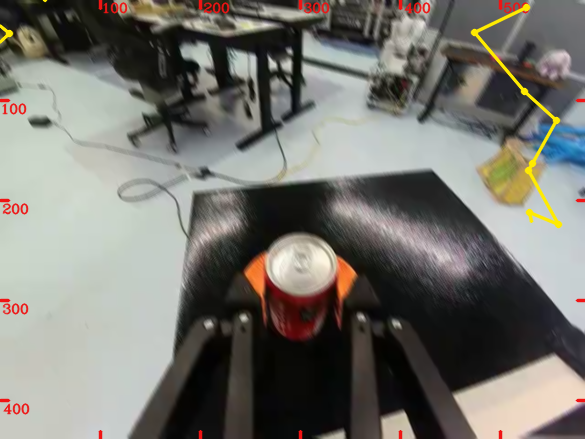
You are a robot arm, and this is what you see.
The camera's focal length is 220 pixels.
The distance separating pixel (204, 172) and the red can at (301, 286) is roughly 67.6 inches.
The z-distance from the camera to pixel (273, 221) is 13.7 inches.
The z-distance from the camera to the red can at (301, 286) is 6.3 inches.
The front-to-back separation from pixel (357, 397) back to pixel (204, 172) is 61.3 inches.
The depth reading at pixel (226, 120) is 87.0 inches.
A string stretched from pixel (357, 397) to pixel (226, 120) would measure 100.0 inches.
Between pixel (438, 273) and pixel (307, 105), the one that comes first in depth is pixel (438, 273).
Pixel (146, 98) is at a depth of 68.4 inches.
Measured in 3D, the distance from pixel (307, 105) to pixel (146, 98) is 60.0 inches.
